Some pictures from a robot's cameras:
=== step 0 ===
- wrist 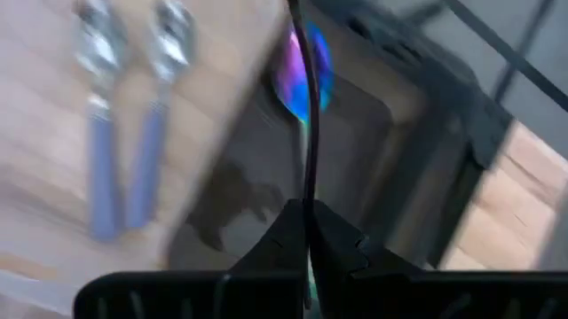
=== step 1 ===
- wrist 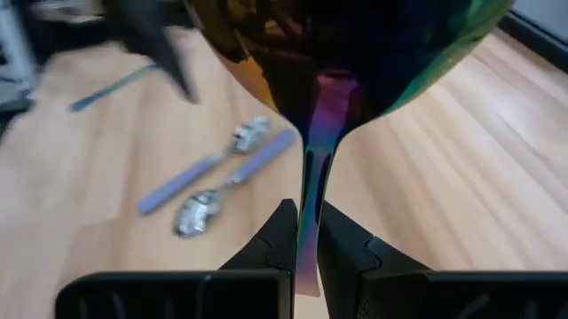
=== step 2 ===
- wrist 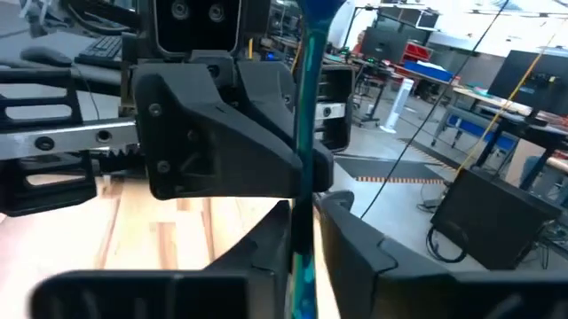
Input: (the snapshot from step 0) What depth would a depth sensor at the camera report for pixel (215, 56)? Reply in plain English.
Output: Relative to the camera, pixel (215, 56) sits at a depth of 234 millimetres.
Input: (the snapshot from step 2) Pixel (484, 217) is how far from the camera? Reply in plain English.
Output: The distance between the lens and pixel (484, 217) is 1980 millimetres.
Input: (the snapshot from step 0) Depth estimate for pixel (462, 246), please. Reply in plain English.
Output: Looking through the camera, pixel (462, 246) is about 285 millimetres away.
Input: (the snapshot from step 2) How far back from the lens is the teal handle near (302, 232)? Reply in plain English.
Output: From the look of it, the teal handle near (302, 232) is 98 millimetres from the camera.
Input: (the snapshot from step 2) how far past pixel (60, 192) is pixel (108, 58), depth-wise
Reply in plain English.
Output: From the viewpoint, pixel (108, 58) is farther than pixel (60, 192) by approximately 805 millimetres.
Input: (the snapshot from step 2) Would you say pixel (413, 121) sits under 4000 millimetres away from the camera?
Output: No.
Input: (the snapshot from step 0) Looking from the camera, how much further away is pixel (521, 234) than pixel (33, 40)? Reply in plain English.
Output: Pixel (521, 234) sits deeper in the scene than pixel (33, 40), by 99 millimetres.
